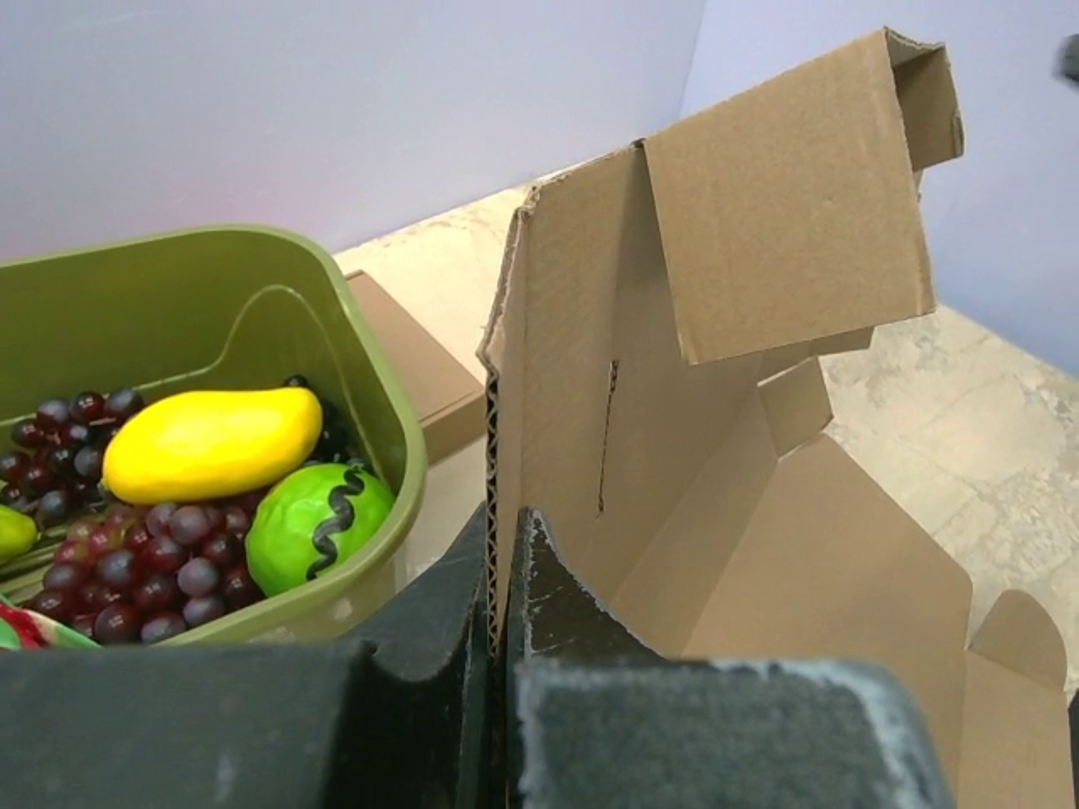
How wide is the yellow mango located at (199, 445), so I know how far to open the claw, in centimeters?
6.3cm
Estimate the true distance between the yellow mango located at (199, 445) and the green ball located at (282, 551). Answer in centimeters.
9.5cm
